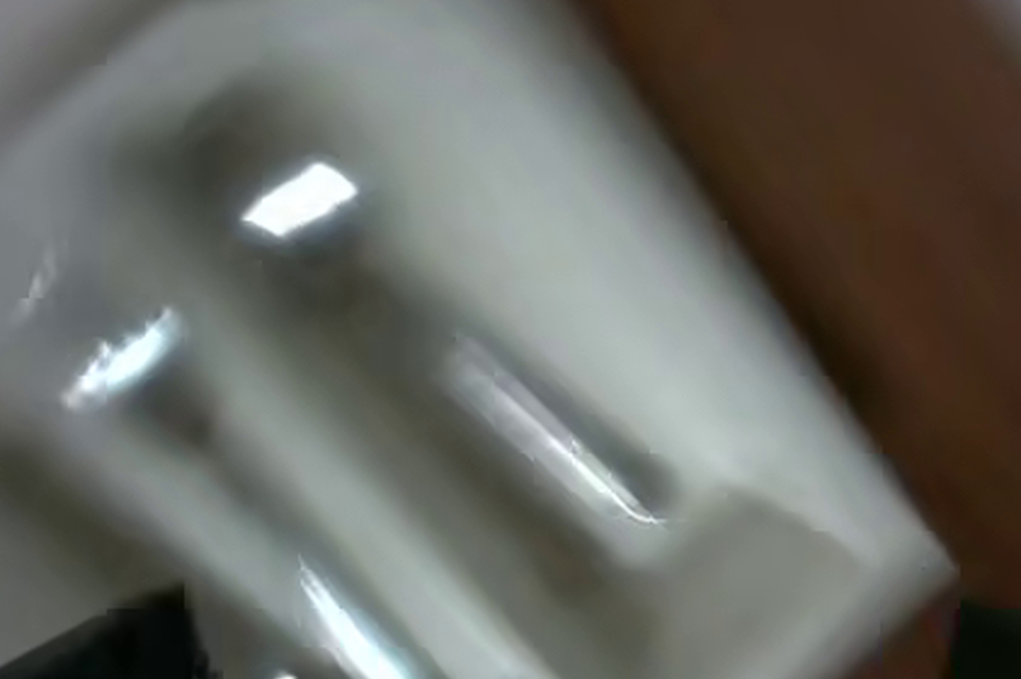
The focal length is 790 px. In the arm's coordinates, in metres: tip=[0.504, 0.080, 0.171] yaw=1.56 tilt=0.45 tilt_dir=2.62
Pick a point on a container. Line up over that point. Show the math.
Container: pixel (527, 323)
Going straight down, the gripper lands at: (447, 428)
Gap right in the image: about 0.027 m
Gap up in the image: about 0.035 m
Image right, in the arm's axes = (cos(yaw), sin(yaw)) = (cos(1.56), sin(1.56)) = (0.011, 1.000)
Image up, in the arm's axes = (-sin(yaw), cos(yaw)) = (-1.000, 0.011)
Move = gap right * image right + gap up * image up = 0.027 * (0.011, 1.000) + 0.035 * (-1.000, 0.011) = (-0.035, 0.027) m
Goal = tip + move = (0.504, 0.080) + (-0.035, 0.027) = (0.469, 0.107) m
Length of the move = sqrt((-0.035)^2 + 0.027^2) = 0.044 m
Lined up to begin with (within 0.02 m)? 0.044 >= 0.02, so no
